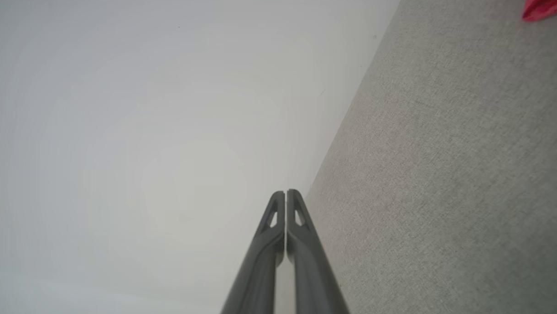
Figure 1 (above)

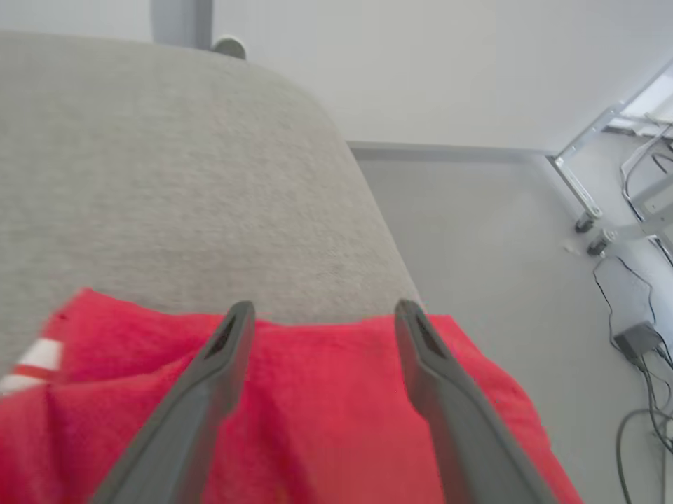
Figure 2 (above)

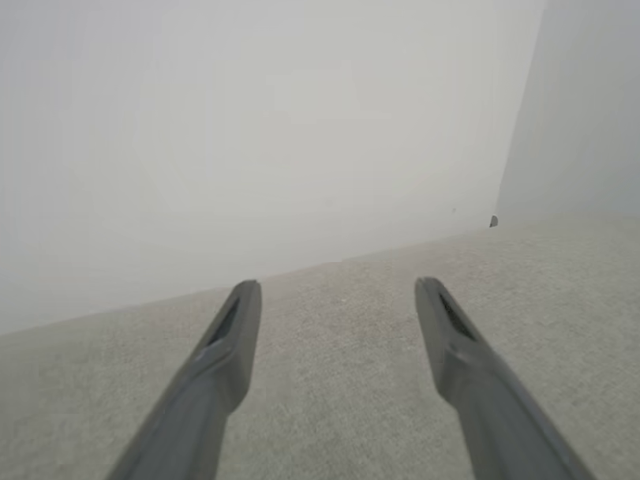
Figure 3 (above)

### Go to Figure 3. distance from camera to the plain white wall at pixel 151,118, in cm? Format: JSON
{"estimate_cm": 36.1}

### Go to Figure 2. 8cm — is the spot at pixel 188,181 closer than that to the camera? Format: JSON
{"estimate": false}

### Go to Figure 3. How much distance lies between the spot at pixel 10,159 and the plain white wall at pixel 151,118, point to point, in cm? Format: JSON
{"estimate_cm": 11.8}

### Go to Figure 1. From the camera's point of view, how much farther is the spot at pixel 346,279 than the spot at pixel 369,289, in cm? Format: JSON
{"estimate_cm": 3.6}

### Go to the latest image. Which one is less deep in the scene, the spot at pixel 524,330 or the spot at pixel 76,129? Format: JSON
{"estimate": "spot at pixel 524,330"}

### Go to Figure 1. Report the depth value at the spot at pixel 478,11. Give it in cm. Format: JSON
{"estimate_cm": 17.5}

